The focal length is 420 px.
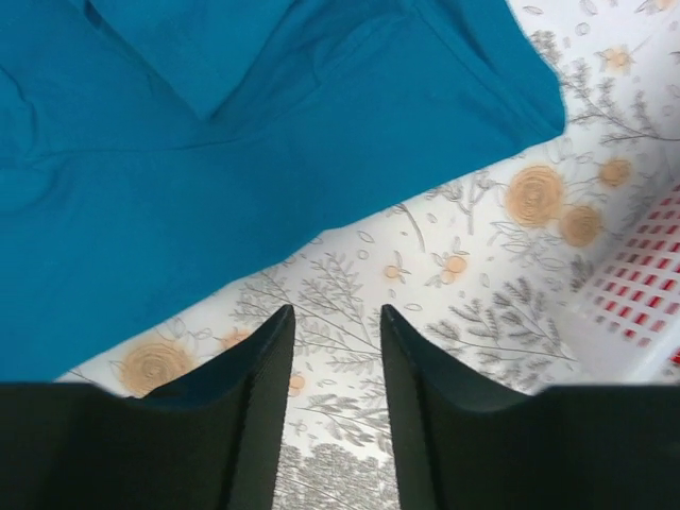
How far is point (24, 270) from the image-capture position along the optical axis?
0.227 meters

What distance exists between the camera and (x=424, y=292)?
27.2 cm

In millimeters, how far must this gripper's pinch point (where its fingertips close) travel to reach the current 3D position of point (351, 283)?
115

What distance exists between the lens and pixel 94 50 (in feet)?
0.671

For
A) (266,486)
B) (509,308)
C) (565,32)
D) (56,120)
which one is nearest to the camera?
(266,486)

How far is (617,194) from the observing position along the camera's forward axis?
271 millimetres

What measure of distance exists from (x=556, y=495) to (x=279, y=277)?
0.229 metres

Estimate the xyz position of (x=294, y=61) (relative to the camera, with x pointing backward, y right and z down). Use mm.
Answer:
(-217, -24, -104)

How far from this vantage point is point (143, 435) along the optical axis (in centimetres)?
4.4

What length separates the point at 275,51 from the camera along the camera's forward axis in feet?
0.702

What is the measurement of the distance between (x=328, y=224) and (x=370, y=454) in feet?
0.569

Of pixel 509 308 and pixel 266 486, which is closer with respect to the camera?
pixel 266 486

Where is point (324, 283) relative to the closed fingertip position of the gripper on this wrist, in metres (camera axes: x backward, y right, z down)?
(-0.112, -0.008, -0.004)

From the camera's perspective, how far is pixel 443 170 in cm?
25.1

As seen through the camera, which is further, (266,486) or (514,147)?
(514,147)

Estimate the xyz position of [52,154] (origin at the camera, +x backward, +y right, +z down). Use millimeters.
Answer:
(-213, -148, -54)

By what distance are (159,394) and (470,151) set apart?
0.225 metres

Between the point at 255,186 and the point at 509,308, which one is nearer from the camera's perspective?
the point at 255,186

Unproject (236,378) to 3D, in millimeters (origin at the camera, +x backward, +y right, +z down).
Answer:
(-82, -20, 23)

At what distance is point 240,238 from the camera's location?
0.240 metres

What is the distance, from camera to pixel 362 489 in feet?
1.020

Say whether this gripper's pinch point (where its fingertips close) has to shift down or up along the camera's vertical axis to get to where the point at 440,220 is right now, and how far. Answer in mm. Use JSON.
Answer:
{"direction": "up", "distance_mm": 44}

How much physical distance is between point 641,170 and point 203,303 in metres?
0.292

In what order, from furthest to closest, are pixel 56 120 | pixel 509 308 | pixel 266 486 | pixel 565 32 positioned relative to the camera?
1. pixel 509 308
2. pixel 565 32
3. pixel 56 120
4. pixel 266 486

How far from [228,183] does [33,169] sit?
0.324 ft

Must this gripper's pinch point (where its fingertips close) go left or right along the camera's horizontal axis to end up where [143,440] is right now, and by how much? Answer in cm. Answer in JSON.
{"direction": "left", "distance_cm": 2.0}

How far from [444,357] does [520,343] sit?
225 millimetres
